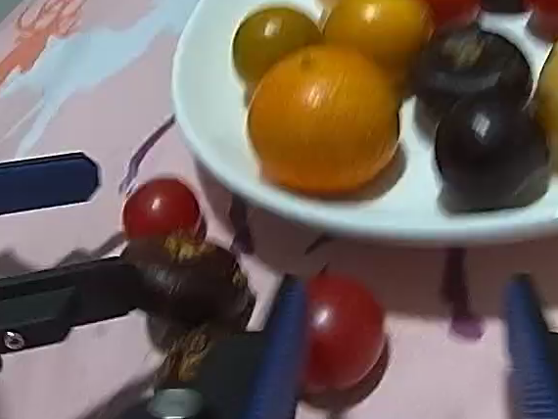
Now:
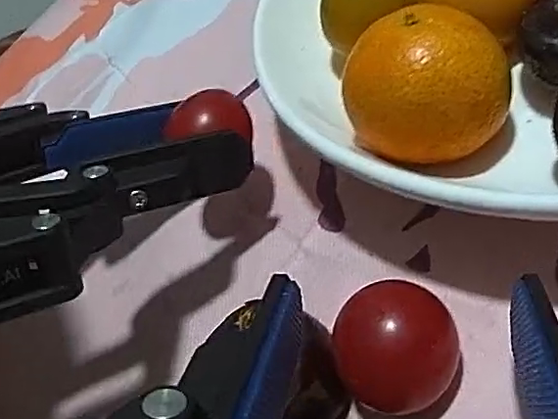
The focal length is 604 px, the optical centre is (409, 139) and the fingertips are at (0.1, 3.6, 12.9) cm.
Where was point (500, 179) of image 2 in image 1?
[391, 206]
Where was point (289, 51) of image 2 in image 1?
[203, 89]
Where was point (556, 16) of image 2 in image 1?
[444, 55]
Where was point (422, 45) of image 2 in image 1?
[315, 87]
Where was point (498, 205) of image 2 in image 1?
[385, 231]
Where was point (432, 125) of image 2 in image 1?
[324, 160]
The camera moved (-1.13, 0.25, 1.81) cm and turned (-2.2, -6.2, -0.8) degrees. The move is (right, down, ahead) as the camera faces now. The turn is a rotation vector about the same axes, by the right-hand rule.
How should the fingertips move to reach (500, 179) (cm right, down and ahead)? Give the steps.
Same point in image 1: (391, 206)
Lens distortion: small
With the camera's turn undone = (391, 206) rotated by (2.2, 6.2, 0.8) degrees = (456, 183)
Disparity in x = 456 - 500 = -44 px
Pixels from centre = 456 - 409 = 47 px
Depth = (focal length · move right - pixels from centre · move ahead) / disparity = (604 · (-1.13) - 47 · 1.81) / (-44) = (-682.52 - 85.07) / (-44) = -767.59 / (-44) = 17.4 cm
Right of the camera = (x - centre x) · depth / focal length = (500 - 409) · 17.4 / 604 = 2.6 cm
Down from the camera = (y - centre y) · depth / focal length = (179 - 139) · 17.4 / 604 = 1.2 cm
From the fingertips = (right, down, depth) - fingertips = (2.6, 1.2, 17.4) - (0.1, 3.6, 12.9) = (2.5, -2.4, 4.5) cm
Would the fingertips close on that exact spot? no
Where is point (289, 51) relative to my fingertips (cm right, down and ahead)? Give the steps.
Same point in image 1: (203, 89)
Lens distortion: too large to triangulate
Depth ≈ 21.4 cm
Right of the camera = (x - centre x) · depth / focal length = (289 - 409) · 21.4 / 604 = -4.3 cm
Down from the camera = (y - centre y) · depth / focal length = (51 - 139) · 21.4 / 604 = -3.1 cm
From the fingertips = (right, down, depth) - fingertips = (-4.3, -3.1, 21.4) - (0.1, 3.6, 12.9) = (-4.4, -6.7, 8.5) cm
Would the fingertips close on that exact spot? no
